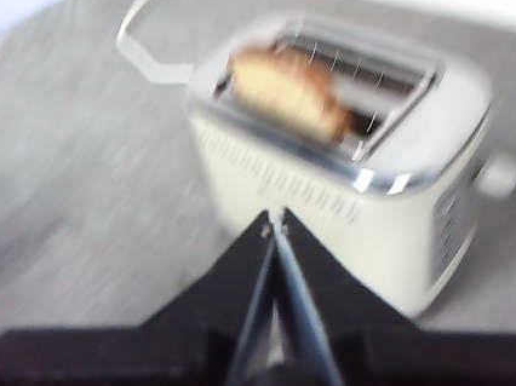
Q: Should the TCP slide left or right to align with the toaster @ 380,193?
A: right
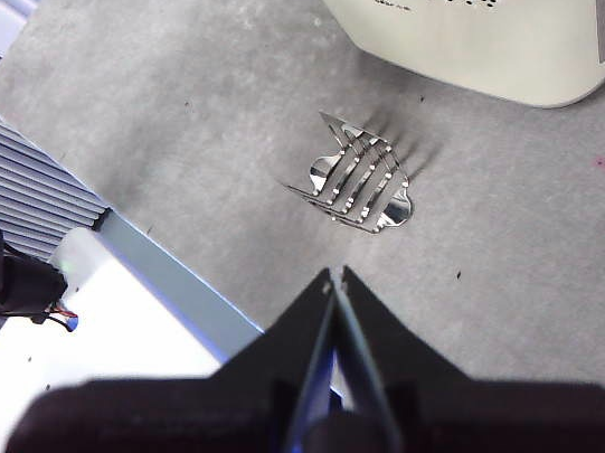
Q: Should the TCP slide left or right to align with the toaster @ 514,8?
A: right
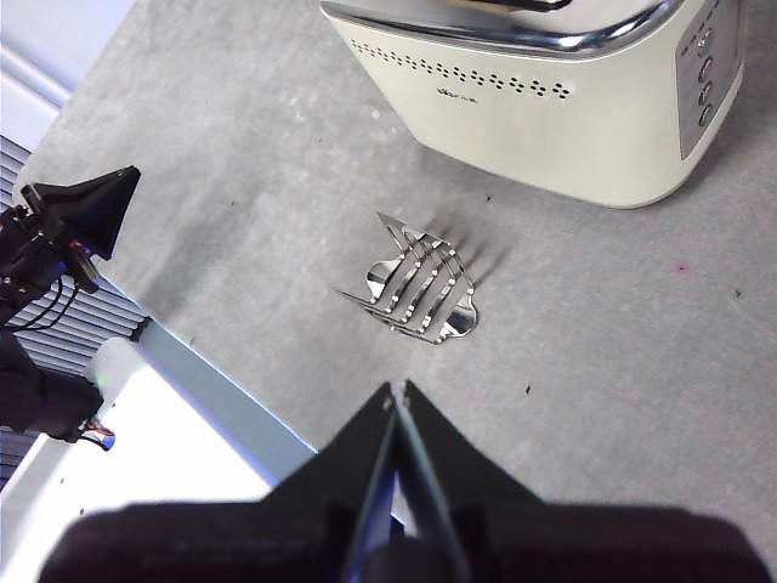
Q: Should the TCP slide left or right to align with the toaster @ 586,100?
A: right
